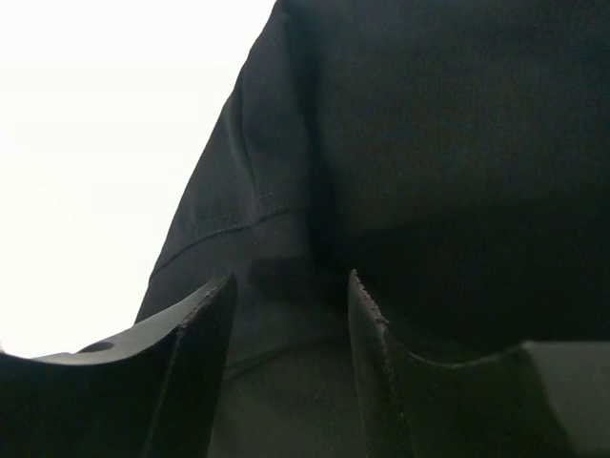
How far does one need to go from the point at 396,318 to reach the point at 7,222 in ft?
1.361

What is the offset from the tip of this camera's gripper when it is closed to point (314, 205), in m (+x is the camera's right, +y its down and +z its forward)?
(0.010, -0.028, 0.010)

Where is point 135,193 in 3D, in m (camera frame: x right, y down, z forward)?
(-0.110, -0.026, 0.242)

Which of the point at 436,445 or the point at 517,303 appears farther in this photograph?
the point at 517,303

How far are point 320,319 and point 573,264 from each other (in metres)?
0.096

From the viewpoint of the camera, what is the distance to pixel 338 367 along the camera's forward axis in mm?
170

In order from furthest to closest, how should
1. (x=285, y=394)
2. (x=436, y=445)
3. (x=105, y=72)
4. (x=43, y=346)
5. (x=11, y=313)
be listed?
(x=11, y=313) → (x=43, y=346) → (x=105, y=72) → (x=285, y=394) → (x=436, y=445)

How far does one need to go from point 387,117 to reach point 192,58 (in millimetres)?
119

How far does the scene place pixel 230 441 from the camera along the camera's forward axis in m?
0.216

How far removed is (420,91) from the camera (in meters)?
0.138

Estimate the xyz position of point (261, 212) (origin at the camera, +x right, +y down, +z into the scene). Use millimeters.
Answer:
(-18, -8, 157)

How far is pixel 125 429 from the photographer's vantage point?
0.202ft

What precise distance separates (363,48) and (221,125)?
73mm

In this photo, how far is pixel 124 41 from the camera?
230 mm

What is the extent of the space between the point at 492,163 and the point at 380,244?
0.051 meters

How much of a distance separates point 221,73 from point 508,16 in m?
0.130

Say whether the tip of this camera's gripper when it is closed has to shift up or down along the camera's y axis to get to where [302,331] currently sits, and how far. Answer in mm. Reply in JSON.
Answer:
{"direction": "down", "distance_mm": 28}

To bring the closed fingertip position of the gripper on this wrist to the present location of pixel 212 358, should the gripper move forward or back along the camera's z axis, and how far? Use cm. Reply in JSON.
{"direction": "back", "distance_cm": 4.2}

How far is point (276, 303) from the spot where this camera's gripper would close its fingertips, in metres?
0.028

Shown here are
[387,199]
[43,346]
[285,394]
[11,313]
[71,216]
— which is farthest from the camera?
[11,313]

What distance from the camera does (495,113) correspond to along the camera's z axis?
4.95 inches

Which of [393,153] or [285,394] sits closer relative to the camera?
[393,153]

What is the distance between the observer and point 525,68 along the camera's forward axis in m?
0.120

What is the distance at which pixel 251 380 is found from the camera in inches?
7.90

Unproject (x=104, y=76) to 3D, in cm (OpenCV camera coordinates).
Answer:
(-13.4, -10.4, 24.7)

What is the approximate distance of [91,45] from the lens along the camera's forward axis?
0.819 ft

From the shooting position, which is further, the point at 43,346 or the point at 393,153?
the point at 43,346
